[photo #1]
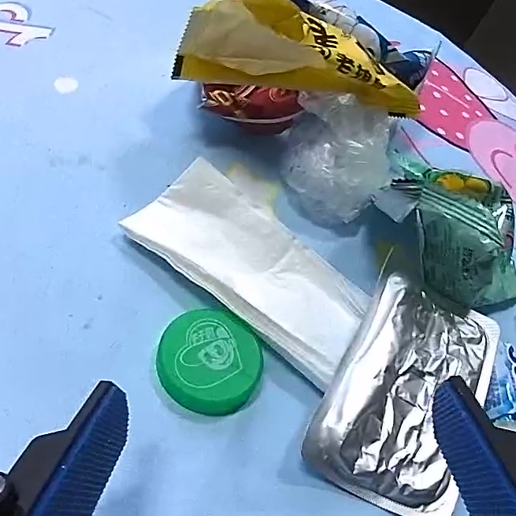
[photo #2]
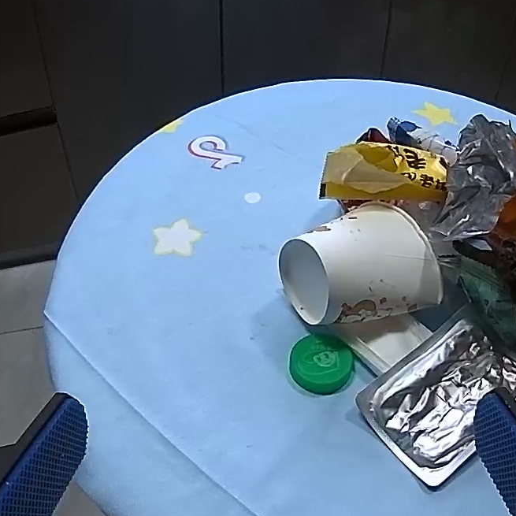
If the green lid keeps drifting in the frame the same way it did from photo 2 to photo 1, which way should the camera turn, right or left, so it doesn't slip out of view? left
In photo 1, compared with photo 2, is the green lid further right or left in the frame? left
